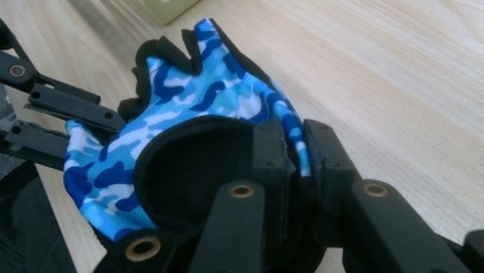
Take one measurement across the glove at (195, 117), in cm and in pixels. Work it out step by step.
Real size: about 7.0 cm
Edge pixels: (64, 163), (279, 89)
Apparent size = sqrt((279 - 64)^2 + (163 - 89)^2) = 227 px
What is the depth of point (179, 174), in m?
0.089
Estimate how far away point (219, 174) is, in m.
0.091
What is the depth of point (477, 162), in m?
0.135
